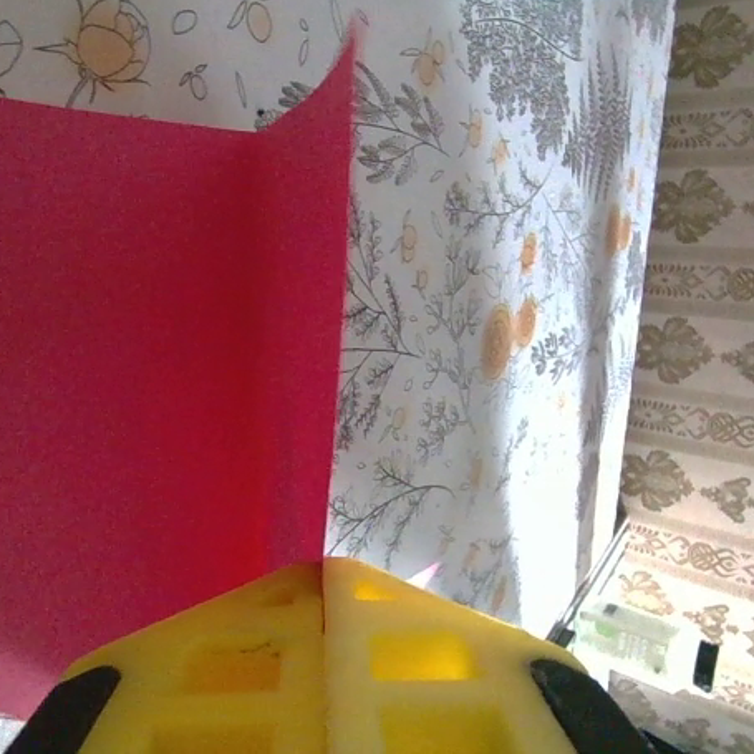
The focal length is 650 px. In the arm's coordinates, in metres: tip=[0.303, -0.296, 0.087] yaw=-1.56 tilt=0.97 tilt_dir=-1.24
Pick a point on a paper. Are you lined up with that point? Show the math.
Paper: pixel (72, 314)
Where the gripper would land, going straight down: (70, 496)
Offset right in the picture ≈ 0.003 m
Offset up in the picture ≈ 0.037 m
Picture right, in the arm's axes = (cos(yaw), sin(yaw)) = (cos(-1.56), sin(-1.56)) = (0.011, -1.000)
Picture up, in the arm's axes = (-sin(yaw), cos(yaw)) = (1.000, 0.011)
Move = offset right * picture right + offset up * picture up = 0.003 * (0.011, -1.000) + 0.037 * (1.000, 0.011) = (0.037, -0.003) m
Goal = tip + move = (0.303, -0.296) + (0.037, -0.003) = (0.340, -0.299) m
Distance to move = sqrt(0.037^2 + (-0.003)^2) = 0.037 m
Lined up (within 0.02 m)? 0.037 >= 0.02, so no
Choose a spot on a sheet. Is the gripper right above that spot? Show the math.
Sheet: pixel (502, 199)
Where the gripper would land, going straight down: (70, 496)
Offset right in the picture ≈ 0.236 m
Offset up in the picture ≈ 0.064 m
Picture right, in the arm's axes = (cos(yaw), sin(yaw)) = (cos(-1.56), sin(-1.56)) = (0.011, -1.000)
Picture up, in the arm's axes = (-sin(yaw), cos(yaw)) = (1.000, 0.011)
Move = offset right * picture right + offset up * picture up = 0.236 * (0.011, -1.000) + 0.064 * (1.000, 0.011) = (0.067, -0.235) m
Goal = tip + move = (0.303, -0.296) + (0.067, -0.235) = (0.370, -0.531) m
Distance to move = sqrt(0.067^2 + (-0.235)^2) = 0.244 m
Lined up (within 0.02 m)? 0.244 >= 0.02, so no
